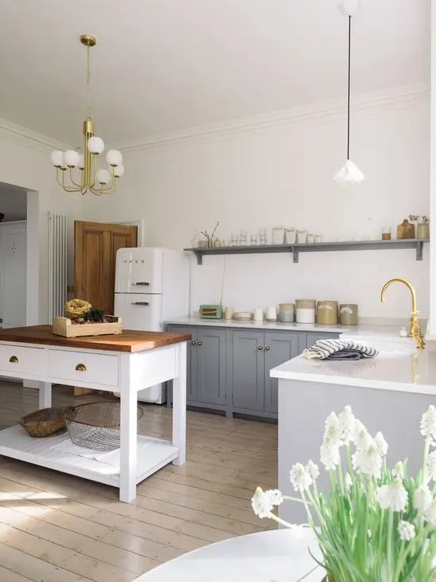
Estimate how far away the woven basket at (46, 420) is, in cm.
302.5
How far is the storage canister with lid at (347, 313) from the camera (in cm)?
384.0
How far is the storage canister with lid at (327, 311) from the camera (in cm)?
391.2
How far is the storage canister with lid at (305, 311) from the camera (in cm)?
399.4
